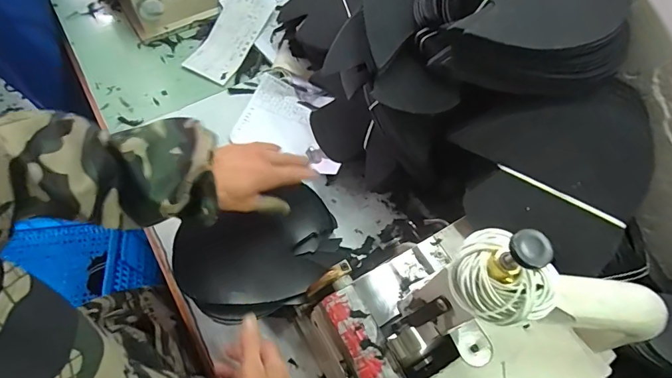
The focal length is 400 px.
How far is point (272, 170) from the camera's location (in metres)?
0.465

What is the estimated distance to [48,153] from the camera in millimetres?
341

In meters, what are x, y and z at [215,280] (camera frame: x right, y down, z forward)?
(-0.149, 0.114, 0.492)

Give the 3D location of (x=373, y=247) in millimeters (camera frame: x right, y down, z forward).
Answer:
(57, 90, 610)

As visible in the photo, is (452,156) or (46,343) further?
(452,156)

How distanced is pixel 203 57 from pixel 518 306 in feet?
2.369

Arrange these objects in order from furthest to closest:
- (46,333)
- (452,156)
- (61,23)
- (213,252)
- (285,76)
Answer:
(61,23) → (285,76) → (213,252) → (452,156) → (46,333)

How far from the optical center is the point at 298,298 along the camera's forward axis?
0.494m

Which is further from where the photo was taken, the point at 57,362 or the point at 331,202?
the point at 331,202

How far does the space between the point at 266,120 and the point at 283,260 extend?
29.6 centimetres

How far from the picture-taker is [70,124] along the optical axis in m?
0.358

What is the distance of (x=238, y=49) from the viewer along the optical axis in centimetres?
77.2

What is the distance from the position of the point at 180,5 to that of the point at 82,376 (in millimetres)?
730

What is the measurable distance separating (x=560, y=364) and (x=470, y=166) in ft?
0.741

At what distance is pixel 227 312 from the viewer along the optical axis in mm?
472

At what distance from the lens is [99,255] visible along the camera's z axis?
52.54 inches

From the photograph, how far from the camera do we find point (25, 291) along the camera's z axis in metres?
0.226

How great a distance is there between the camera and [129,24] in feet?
2.624

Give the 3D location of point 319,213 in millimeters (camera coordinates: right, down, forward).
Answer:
(-23, 33, 539)

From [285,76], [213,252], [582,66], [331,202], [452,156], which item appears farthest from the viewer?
[285,76]

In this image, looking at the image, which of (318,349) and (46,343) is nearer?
(46,343)

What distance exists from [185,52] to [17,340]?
2.199 feet

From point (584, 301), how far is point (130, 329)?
0.471 meters
